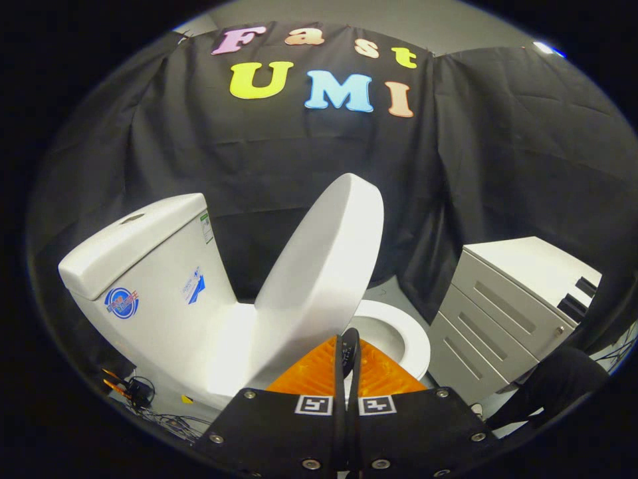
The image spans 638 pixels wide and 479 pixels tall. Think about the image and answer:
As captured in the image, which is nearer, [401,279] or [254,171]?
[254,171]

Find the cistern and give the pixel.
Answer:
[144, 273]

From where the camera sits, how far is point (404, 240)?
120.7 cm

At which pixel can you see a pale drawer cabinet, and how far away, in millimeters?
(504, 313), 307 millimeters

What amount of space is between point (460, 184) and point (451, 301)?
74.6 cm

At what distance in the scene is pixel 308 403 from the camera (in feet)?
0.203

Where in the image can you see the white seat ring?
(407, 336)

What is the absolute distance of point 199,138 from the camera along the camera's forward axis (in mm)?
793

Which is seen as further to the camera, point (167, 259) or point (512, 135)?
point (512, 135)

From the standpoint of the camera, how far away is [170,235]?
27.1 cm

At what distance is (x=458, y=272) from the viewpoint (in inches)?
18.01

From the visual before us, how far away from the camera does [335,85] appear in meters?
0.840

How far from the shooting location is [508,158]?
621mm

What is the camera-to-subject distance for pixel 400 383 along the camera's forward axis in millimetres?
76

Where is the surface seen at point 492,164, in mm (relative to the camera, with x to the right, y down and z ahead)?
(781, -419, 712)

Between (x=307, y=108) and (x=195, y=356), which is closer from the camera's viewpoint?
(x=195, y=356)

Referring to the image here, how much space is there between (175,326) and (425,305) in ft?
3.999

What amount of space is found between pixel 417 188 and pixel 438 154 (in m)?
0.255

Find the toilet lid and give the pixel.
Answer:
(324, 265)

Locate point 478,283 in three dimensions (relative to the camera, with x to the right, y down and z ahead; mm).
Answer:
(361, 113, 393)

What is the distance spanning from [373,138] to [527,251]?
90.3cm
